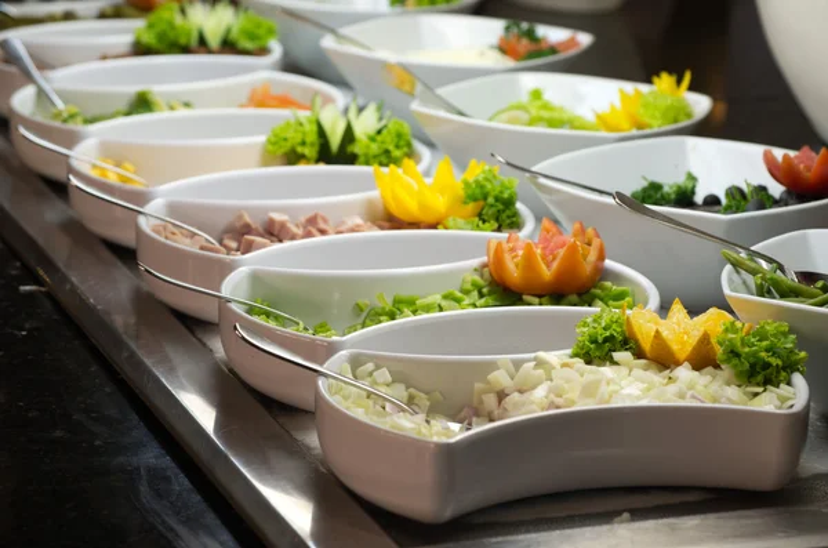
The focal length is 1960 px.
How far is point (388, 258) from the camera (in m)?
1.412
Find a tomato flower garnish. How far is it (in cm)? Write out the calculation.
Pixel: (548, 261)
Edges: (489, 265), (605, 257)
Apparent size = √((605 - 489)² + (265 - 257)²) = 116 px
Actual size ≈ 7.7 cm
Distance from the camera = focal length · actual size / apparent size = 1960 · 7.7 / 116 = 130.1 cm
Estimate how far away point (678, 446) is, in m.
1.111
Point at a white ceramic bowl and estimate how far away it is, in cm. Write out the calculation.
Pixel: (544, 450)
Edges: (320, 442), (805, 442)
Apparent size = 805 - 320 = 485 px
Actual size ≈ 27.2 cm
Distance from the camera = focal length · actual size / apparent size = 1960 · 27.2 / 485 = 109.9 cm
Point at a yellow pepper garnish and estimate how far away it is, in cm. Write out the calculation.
Pixel: (425, 195)
Edges: (377, 187), (482, 203)
Apparent size = √((482 - 377)² + (203 - 187)²) = 106 px
Actual size ≈ 8.0 cm
Distance from the camera = focal length · actual size / apparent size = 1960 · 8.0 / 106 = 147.9 cm
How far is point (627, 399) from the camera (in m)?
1.124
